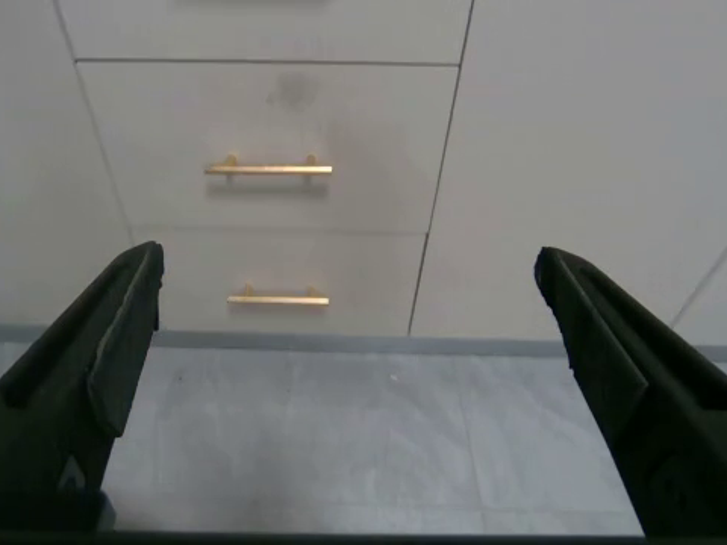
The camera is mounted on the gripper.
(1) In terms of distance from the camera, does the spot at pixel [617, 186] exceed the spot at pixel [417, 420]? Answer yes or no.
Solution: No
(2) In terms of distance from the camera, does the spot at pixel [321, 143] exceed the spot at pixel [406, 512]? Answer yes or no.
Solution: No
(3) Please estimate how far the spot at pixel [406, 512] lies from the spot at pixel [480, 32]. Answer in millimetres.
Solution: About 657 mm
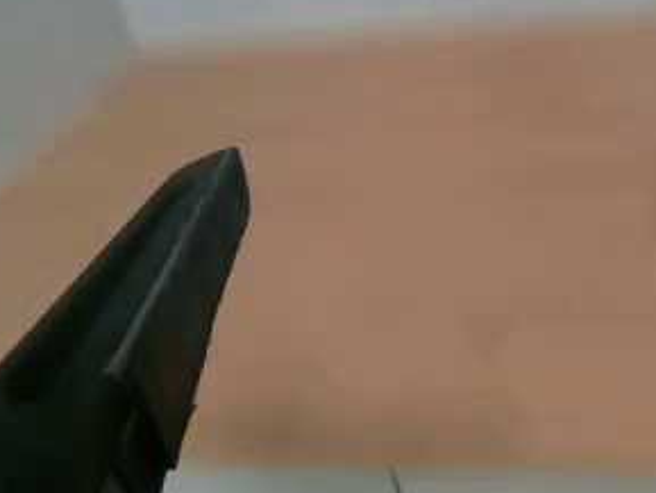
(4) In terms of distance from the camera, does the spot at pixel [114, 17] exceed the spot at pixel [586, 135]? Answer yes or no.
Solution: Yes
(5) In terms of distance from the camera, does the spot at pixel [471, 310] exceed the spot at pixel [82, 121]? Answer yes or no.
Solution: No
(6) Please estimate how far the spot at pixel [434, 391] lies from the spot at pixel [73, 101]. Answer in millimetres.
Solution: About 574 mm
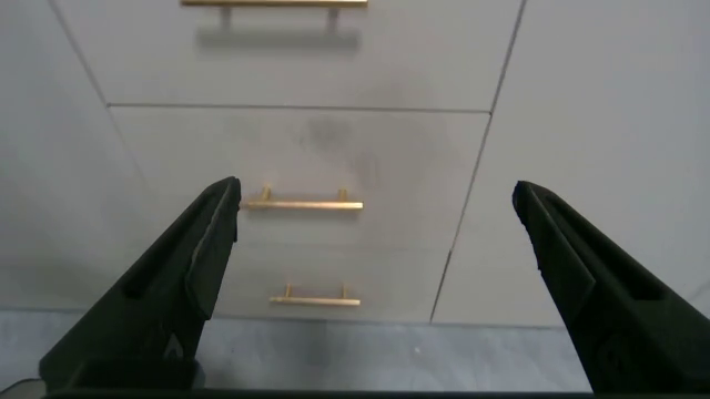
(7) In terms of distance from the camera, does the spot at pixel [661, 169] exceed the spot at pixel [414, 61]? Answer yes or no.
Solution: Yes
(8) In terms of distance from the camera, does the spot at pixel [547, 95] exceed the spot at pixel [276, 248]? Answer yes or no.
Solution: No
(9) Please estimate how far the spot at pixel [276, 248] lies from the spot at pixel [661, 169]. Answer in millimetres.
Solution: About 532 mm
